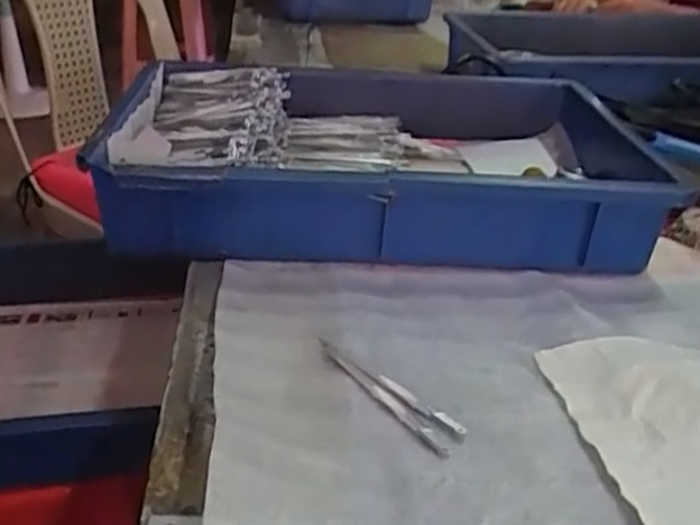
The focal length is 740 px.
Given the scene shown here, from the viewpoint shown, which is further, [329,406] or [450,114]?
[450,114]

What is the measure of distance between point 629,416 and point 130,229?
0.340 meters

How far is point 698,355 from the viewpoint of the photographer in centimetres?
45.1

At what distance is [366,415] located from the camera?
0.402m

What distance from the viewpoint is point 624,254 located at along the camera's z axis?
1.790 feet

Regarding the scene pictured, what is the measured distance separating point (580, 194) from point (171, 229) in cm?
28.0

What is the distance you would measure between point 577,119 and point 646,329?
29.6 centimetres

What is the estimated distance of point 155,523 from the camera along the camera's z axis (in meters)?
0.322

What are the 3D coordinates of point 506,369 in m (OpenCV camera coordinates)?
(0.093, 0.064, 0.445)

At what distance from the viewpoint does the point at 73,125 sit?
4.591 feet

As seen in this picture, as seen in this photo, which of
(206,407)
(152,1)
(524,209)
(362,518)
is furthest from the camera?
(152,1)

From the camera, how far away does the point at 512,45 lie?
110.4 cm

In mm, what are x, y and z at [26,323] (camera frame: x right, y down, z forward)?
(-333, 63, 749)

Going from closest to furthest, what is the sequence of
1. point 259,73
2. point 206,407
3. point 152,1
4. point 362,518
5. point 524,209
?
point 362,518, point 206,407, point 524,209, point 259,73, point 152,1

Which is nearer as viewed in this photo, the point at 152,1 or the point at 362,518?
the point at 362,518

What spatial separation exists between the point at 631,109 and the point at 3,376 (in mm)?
694

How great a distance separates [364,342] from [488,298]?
10.6 cm

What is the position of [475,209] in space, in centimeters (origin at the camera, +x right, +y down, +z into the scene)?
(8.7, -3.7, 51.7)

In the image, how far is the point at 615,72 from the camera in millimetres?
816

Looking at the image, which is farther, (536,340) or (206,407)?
(536,340)

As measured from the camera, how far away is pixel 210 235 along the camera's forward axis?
509 millimetres

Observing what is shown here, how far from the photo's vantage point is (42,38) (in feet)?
4.384

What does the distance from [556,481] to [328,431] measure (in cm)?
11.6
